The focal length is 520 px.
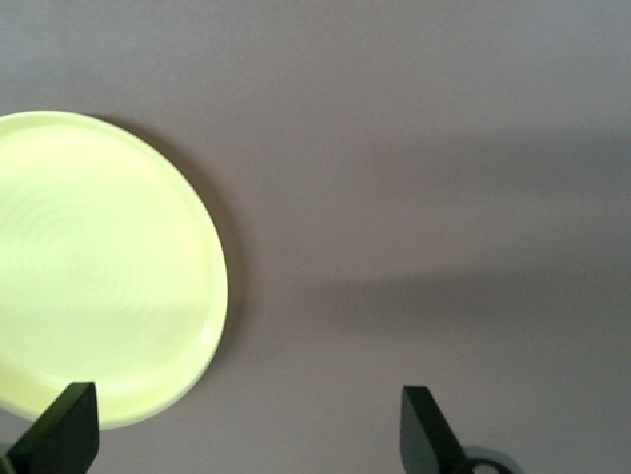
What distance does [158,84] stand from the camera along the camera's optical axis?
0.875 feet

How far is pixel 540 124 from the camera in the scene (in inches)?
10.54

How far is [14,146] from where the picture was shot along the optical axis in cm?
27.2

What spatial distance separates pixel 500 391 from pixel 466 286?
7.0 cm

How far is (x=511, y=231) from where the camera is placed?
28.5 centimetres

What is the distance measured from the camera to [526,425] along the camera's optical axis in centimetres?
31.9

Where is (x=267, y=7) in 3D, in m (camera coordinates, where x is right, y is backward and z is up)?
(-0.024, -0.254, 0.116)

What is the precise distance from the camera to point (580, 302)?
29.5cm

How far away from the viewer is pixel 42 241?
0.953 ft

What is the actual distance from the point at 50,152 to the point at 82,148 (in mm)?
19

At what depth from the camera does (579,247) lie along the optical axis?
0.29 m

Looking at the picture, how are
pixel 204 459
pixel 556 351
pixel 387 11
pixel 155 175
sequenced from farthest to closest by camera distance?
pixel 204 459 > pixel 556 351 > pixel 155 175 > pixel 387 11

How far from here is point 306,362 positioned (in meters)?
0.31

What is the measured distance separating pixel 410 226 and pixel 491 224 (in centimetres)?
4.3

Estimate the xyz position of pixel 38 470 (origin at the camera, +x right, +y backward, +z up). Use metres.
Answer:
(-0.062, -0.114, -0.052)

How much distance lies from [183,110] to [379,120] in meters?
0.10

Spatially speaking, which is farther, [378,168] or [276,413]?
[276,413]

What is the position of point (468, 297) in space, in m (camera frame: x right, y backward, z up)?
(0.086, -0.296, -0.033)

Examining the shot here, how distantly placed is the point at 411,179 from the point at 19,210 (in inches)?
8.71

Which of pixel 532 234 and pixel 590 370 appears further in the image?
pixel 590 370

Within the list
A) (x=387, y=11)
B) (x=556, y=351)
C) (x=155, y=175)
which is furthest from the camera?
(x=556, y=351)

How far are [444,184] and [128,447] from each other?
258 millimetres

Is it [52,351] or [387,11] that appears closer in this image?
[387,11]
